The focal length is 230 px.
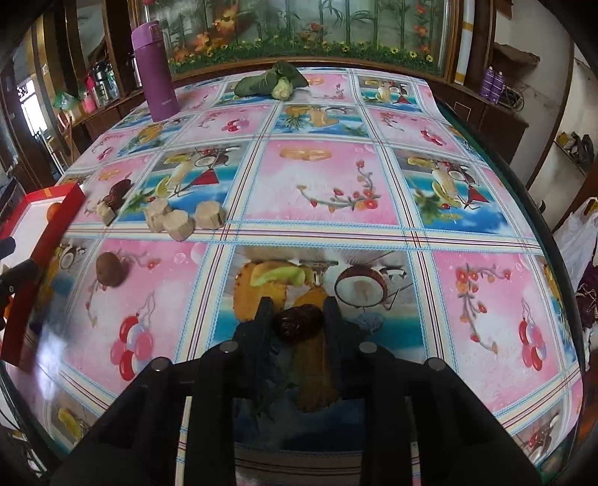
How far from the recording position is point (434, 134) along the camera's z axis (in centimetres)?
28.3

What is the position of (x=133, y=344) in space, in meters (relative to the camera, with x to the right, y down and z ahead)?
(-0.108, 0.065, 0.114)

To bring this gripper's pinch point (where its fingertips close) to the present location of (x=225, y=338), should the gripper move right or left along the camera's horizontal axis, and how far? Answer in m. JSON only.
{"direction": "left", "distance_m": 0.042}

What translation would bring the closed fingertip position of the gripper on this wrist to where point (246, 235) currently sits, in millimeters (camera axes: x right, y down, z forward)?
(-38, -45, 38)

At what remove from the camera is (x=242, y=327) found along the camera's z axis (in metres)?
0.09

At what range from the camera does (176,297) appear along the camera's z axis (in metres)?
0.14

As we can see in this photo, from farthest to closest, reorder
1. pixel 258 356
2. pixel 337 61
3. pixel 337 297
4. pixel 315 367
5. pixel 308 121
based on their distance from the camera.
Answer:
pixel 337 61 → pixel 308 121 → pixel 337 297 → pixel 315 367 → pixel 258 356

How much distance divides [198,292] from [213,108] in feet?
1.25

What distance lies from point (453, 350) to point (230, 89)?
0.57 meters

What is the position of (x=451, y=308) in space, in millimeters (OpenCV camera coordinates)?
(104, 42, 124)

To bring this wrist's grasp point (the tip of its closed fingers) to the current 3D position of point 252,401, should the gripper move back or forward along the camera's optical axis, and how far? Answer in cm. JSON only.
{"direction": "back", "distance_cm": 3.1}

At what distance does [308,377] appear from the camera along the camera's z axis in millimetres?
107

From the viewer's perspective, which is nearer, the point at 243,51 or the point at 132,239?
the point at 132,239

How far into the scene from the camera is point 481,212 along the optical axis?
178 millimetres

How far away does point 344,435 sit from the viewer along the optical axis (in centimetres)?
8.5

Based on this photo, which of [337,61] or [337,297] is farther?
[337,61]

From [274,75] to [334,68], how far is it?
185mm

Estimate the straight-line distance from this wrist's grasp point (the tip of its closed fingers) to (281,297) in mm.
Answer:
14

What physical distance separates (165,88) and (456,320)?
548mm

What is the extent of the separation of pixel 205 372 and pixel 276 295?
7.7cm

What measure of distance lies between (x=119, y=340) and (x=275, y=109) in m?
0.37

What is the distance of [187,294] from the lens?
0.454 ft

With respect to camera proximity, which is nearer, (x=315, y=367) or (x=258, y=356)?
(x=258, y=356)

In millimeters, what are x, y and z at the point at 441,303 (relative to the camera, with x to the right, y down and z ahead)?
(97, 38, 127)

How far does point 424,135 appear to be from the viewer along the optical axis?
0.28 m

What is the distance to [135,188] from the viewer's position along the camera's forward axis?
0.715 ft

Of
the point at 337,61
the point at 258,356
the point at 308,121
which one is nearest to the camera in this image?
the point at 258,356
